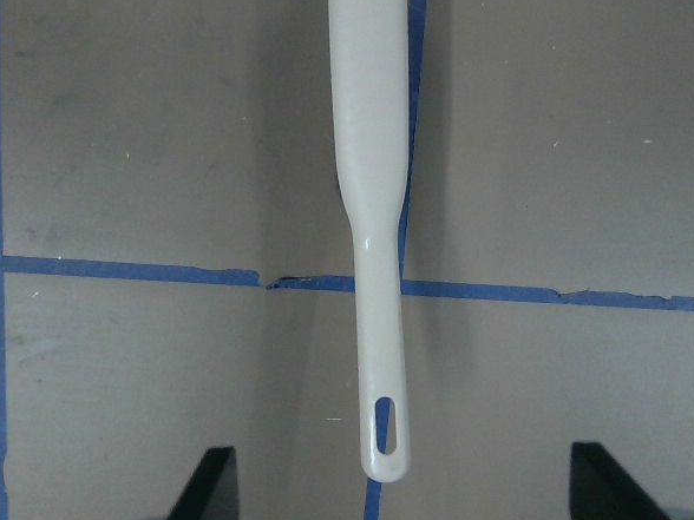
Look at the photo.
(1) Please report the distance between the lens and pixel (38, 507). Roughly is fine.
Solution: 14 inches, roughly.
(2) Depth to pixel (637, 406), please. Roughly is fine.
Solution: Its depth is about 14 inches.
(3) What's the depth to pixel (656, 101)? Roughly is fine.
Solution: I'd estimate 13 inches.
